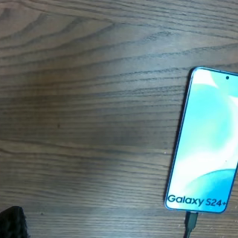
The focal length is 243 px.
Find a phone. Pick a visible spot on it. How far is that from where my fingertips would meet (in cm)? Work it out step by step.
Where the fingertips would meet: pixel (141, 220), depth ≈ 9.5 cm
Phone: pixel (212, 141), depth ≈ 25.9 cm
Forward = object depth - fingertip depth = 25.9 - 9.5 = 16.4 cm
Right of the fingertips ≈ 7.4 cm
Down from the fingertips ≈ -2.6 cm
Straight-line distance = √(forward² + right² + down²) = √(16.4² + 7.4² + (-2.6)²) = 18.2 cm
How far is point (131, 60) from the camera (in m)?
0.236
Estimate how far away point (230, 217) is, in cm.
29.7
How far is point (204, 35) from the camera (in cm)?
24.0
